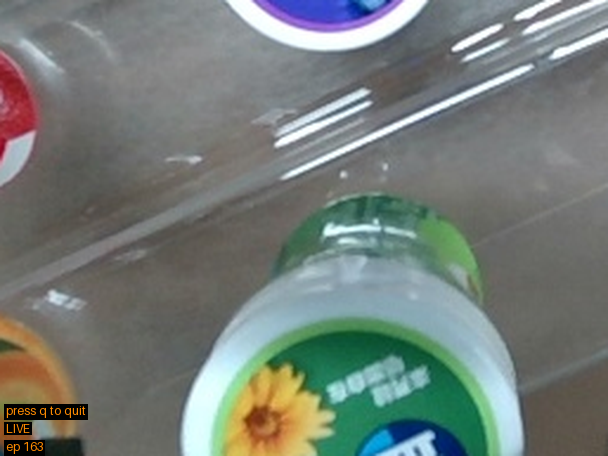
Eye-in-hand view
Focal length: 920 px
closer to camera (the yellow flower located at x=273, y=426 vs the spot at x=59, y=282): the yellow flower located at x=273, y=426
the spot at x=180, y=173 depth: 37.9 cm
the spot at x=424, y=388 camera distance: 14.4 cm
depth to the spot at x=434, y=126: 24.2 cm
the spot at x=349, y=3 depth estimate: 19.3 cm
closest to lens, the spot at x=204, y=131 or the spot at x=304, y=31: the spot at x=304, y=31
